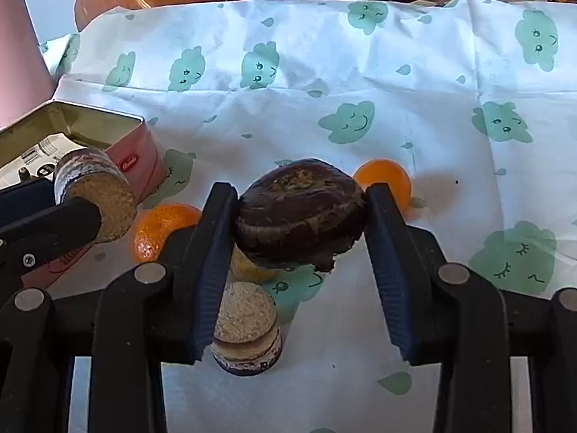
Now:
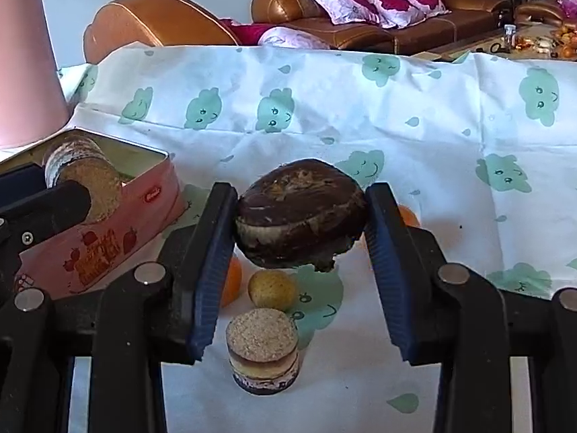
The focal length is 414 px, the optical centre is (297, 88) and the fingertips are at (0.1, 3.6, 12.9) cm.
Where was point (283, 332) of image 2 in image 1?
[260, 308]
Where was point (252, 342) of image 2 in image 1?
[227, 321]
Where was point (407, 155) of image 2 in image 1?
[399, 106]
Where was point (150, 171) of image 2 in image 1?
[126, 138]
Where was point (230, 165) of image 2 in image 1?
[213, 125]
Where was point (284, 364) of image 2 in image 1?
[263, 343]
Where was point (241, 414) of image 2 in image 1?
[222, 399]
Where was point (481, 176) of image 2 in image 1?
[478, 126]
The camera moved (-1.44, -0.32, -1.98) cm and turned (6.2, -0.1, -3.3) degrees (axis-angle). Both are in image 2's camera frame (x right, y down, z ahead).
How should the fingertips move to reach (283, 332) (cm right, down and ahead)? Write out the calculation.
Match in image 1: (260, 308)
Lens distortion: too large to triangulate
Estimated depth: about 16.2 cm
Right of the camera: about -0.6 cm
Down from the camera: about 10.9 cm
Offset = (right, down, depth) - fingertips = (-0.6, 10.9, 16.2) - (0.1, 3.6, 12.9) = (-0.7, 7.3, 3.3) cm
Would the fingertips close on that exact spot? no
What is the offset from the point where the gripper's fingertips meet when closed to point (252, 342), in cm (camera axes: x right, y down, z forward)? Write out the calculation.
Match in image 1: (227, 321)
Lens distortion: too large to triangulate
Estimated depth: about 15.5 cm
Right of the camera: about -2.0 cm
Down from the camera: about 11.1 cm
Offset = (right, down, depth) - fingertips = (-2.0, 11.1, 15.5) - (0.1, 3.6, 12.9) = (-2.1, 7.5, 2.6) cm
Would the fingertips close on that exact spot? no
